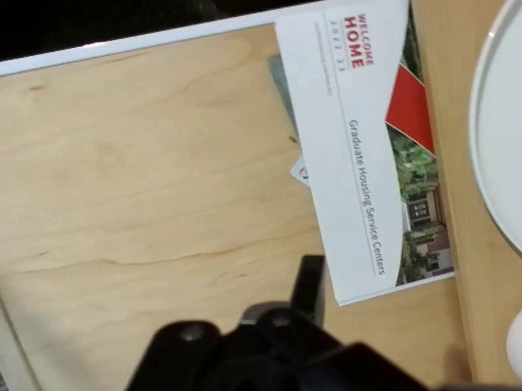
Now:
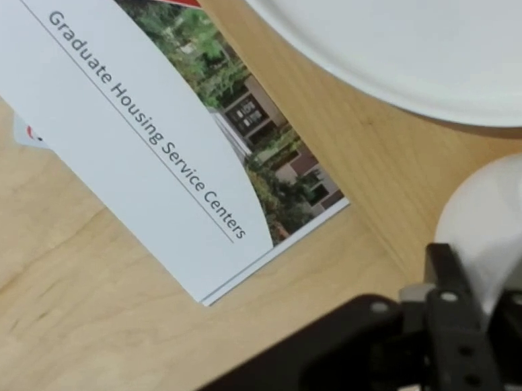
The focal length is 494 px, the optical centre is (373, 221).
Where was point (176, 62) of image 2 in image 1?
[399, 169]
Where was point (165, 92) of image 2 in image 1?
[385, 181]
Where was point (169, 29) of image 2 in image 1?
[404, 152]
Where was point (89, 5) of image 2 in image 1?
[373, 124]
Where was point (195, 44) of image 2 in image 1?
[413, 164]
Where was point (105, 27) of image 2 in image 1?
[374, 137]
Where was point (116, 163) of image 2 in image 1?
[337, 206]
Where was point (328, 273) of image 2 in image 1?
[415, 313]
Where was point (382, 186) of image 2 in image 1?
[478, 279]
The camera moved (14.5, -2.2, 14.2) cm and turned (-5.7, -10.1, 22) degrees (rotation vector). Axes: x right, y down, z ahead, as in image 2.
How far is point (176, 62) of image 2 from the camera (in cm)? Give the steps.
In image 1: (399, 169)
Lens distortion: small
Corrected for the turn = (399, 169) rotated by (5.7, 10.1, -22) degrees = (455, 95)
Parallax in x = 455 − 176 = 279 px
Pixels from centre = 455 − 373 = 82 px
Depth = (focal length × move right − pixels from centre × move ahead) ÷ parallax = (494 × 14.5 − 82 × 14.2) ÷ 279 = (7163 − 1164.4) ÷ 279 = 5998.6 ÷ 279 = 21.5 cm
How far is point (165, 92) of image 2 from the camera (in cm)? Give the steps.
In image 1: (385, 181)
Lens distortion: small
Corrected for the turn = (385, 181) rotated by (5.7, 10.1, -22) degrees = (446, 112)
Parallax in x = 446 − 165 = 281 px
Pixels from centre = 446 − 373 = 73 px
Depth = (focal length × move right − pixels from centre × move ahead) ÷ parallax = (494 × 14.5 − 73 × 14.2) ÷ 281 = (7163 − 1036.6) ÷ 281 = 6126.4 ÷ 281 = 21.8 cm
